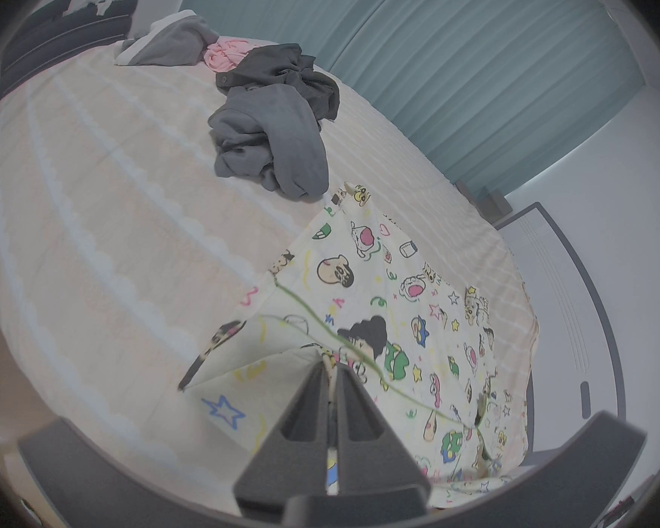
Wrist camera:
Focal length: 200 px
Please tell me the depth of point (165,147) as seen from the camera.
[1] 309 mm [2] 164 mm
2
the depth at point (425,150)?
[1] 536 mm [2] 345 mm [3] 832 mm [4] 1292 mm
4
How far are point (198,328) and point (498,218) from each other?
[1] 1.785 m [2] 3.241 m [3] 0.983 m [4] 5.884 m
1
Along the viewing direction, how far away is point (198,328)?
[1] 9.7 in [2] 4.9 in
2
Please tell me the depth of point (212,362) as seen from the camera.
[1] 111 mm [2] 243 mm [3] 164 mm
1
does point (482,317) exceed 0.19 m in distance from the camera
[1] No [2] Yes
2
